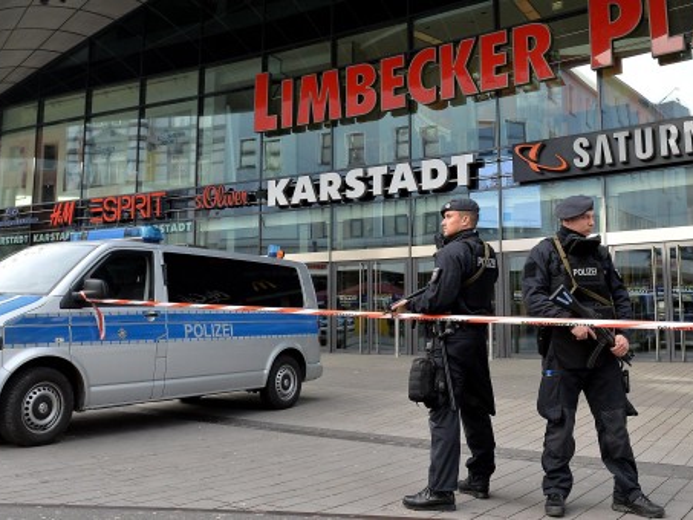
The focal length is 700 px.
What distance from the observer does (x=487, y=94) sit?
17.4 metres

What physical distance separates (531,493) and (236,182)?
1735 cm

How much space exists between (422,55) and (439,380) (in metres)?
15.5

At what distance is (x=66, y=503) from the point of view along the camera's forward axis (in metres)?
4.44

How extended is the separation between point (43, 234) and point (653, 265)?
66.7 ft

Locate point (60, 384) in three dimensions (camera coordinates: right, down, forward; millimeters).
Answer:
(-2648, 1154, 6578)

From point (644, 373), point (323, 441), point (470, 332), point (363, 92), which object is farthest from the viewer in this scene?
point (363, 92)

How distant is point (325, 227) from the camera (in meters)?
19.1

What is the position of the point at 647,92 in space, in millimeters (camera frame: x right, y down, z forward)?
(6699, -3724, 15542)

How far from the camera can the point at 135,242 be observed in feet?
24.6

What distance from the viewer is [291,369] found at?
9156 mm

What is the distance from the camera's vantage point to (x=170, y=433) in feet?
23.9

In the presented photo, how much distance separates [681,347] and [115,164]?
18355 millimetres

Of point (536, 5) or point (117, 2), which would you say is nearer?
point (536, 5)

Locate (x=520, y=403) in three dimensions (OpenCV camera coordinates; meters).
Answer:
(2.29, 1.88, 9.22)

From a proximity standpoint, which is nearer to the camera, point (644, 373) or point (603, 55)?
point (644, 373)

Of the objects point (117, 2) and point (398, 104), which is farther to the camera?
point (117, 2)

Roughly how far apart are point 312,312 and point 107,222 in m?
17.4

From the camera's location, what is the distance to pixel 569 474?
4222 millimetres

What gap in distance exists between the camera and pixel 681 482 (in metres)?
5.00

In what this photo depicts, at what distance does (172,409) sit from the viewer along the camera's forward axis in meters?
9.18

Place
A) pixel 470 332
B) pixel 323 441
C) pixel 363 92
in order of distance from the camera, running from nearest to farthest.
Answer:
pixel 470 332 < pixel 323 441 < pixel 363 92

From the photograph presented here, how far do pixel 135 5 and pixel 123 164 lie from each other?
5.19 metres
